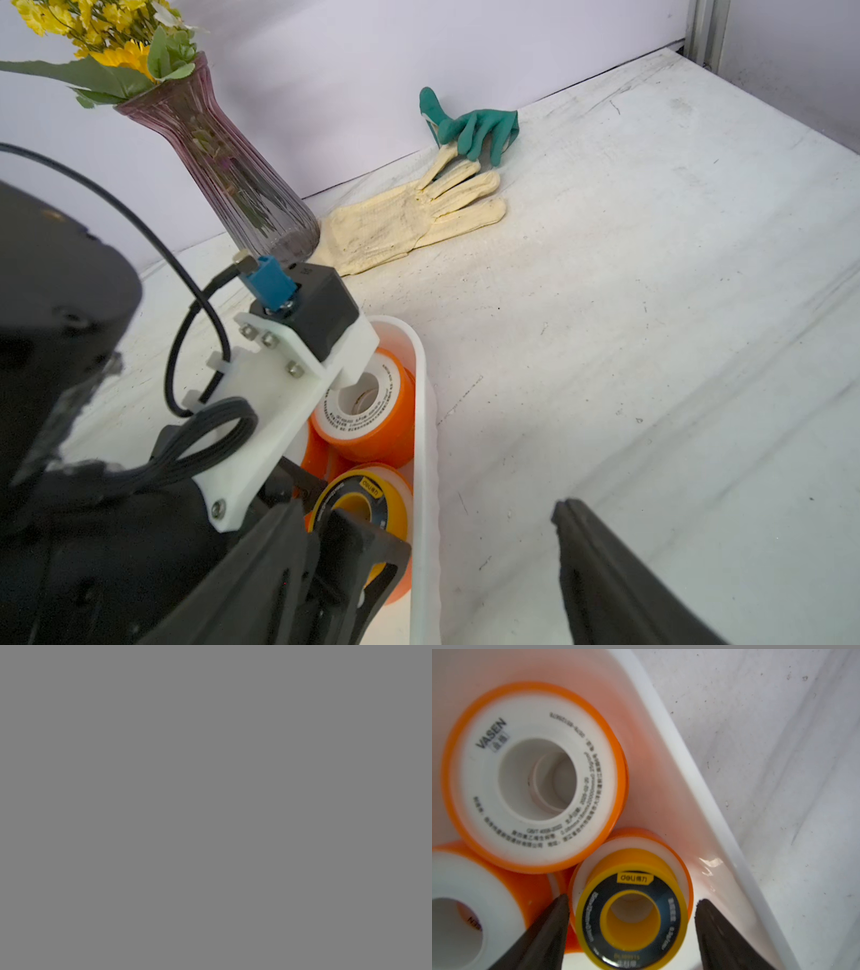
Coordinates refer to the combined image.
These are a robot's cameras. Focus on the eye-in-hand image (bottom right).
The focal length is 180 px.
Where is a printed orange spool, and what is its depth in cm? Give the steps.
Location: (541, 724)
Endpoints: (455, 827), (610, 728)
Apparent span = sqrt((610 - 455)^2 + (827 - 728)^2) = 184 px
Real span: about 7.0 cm
Depth = focal length * real span / apparent span = 180 * 7.0 / 184 = 6.8 cm
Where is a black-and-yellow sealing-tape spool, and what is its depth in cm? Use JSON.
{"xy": [670, 922], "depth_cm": 9.0}
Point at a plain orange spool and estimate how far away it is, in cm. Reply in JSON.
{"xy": [441, 879], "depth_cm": 7.3}
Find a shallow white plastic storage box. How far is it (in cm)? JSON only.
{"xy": [694, 782], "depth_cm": 6.2}
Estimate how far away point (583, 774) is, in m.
0.073
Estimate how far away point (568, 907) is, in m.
0.089
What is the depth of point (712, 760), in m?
0.129
